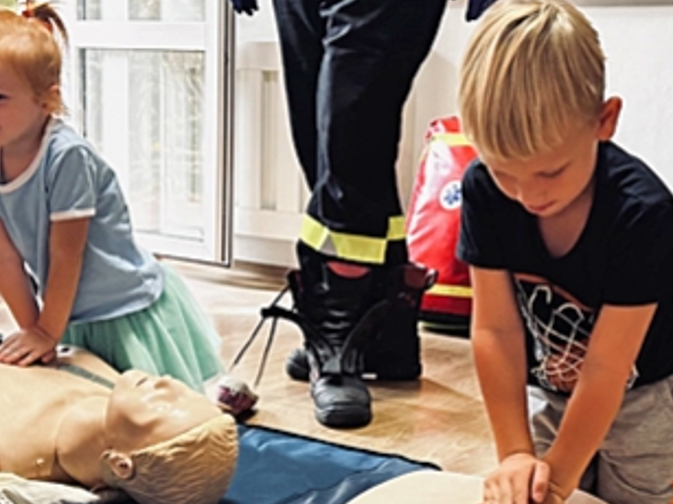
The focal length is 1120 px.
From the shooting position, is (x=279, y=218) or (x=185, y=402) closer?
(x=185, y=402)

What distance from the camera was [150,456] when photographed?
4.21ft

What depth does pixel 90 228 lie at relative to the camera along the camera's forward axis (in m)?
1.70

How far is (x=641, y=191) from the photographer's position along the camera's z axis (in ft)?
3.42

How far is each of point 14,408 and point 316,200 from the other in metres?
0.72

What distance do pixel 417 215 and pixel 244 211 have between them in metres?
0.79

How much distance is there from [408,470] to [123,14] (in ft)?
8.14

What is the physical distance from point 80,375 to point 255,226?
190 centimetres

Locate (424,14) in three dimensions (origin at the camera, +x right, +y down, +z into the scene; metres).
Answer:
(0.15, -0.41, 1.92)

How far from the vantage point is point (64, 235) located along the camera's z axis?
1.63 m

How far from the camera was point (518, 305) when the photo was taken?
1165mm

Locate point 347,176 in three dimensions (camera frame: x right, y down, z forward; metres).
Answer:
(0.02, -0.13, 1.93)

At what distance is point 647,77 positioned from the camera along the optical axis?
270 centimetres

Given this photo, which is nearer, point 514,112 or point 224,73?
point 514,112

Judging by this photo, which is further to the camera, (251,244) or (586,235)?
(251,244)

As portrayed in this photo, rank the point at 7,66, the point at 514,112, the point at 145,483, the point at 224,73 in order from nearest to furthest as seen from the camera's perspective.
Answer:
1. the point at 514,112
2. the point at 145,483
3. the point at 7,66
4. the point at 224,73

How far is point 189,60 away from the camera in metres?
3.61

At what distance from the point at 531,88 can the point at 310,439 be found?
89cm

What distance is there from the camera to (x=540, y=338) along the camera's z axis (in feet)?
3.95

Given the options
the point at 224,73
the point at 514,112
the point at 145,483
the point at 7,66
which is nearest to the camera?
the point at 514,112

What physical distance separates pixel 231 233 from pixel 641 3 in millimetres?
1316

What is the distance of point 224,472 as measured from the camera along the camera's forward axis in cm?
133

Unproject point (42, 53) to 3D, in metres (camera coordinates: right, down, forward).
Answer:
(-0.42, -0.28, 1.64)
